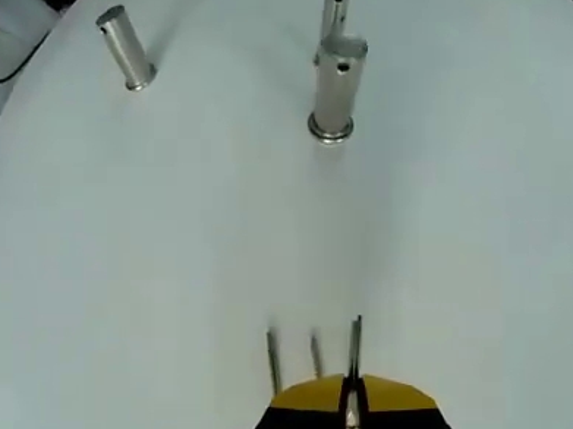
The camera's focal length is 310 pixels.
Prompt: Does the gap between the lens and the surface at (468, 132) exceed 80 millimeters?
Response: Yes

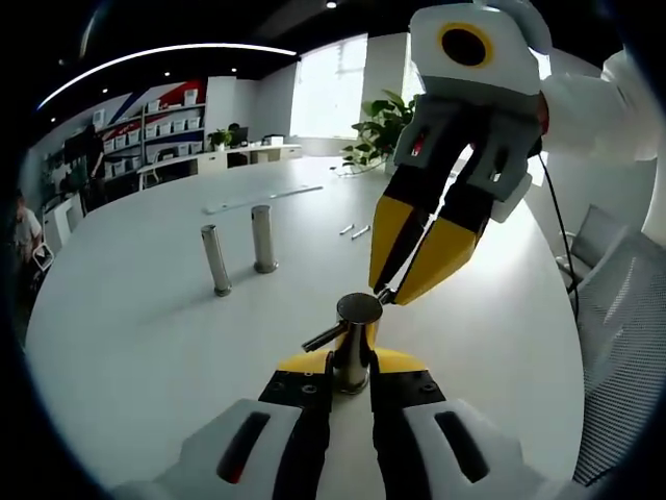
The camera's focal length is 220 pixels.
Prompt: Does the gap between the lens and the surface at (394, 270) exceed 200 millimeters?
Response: No

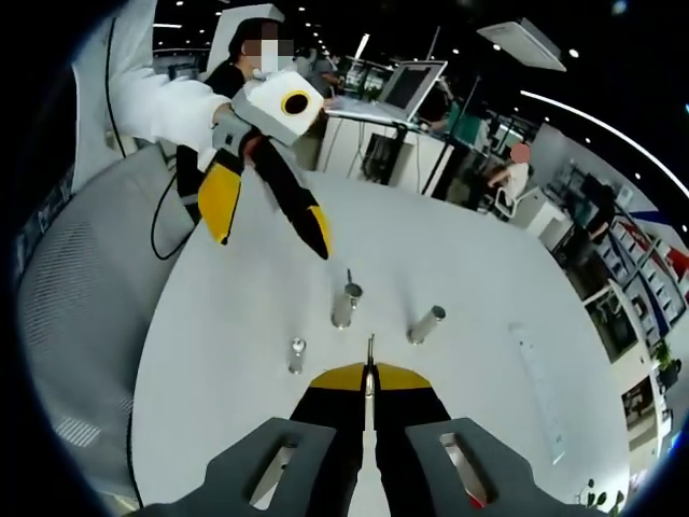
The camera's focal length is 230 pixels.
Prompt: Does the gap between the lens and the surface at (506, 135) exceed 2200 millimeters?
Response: Yes

